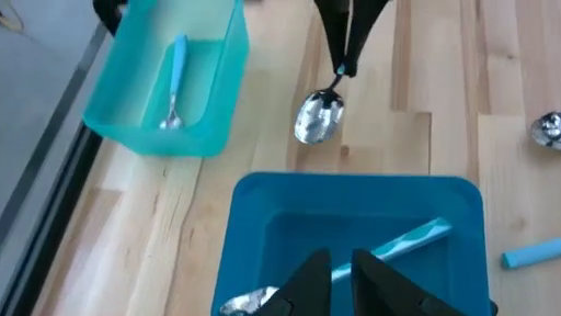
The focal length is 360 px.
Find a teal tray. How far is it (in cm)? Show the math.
Pixel: (128, 102)
Opposite edges: (107, 57), (238, 88)
Size in the image = sqrt((238 - 107)^2 + (88 - 57)^2) = 135 px
Actual size: about 13.6 cm
Distance from the camera = focal length * actual size / size in the image = 360 * 13.6 / 135 = 36.3 cm
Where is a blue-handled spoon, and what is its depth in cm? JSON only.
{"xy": [180, 54], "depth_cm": 42.3}
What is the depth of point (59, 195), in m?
0.361
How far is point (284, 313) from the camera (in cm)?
6.5
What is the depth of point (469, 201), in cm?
26.2
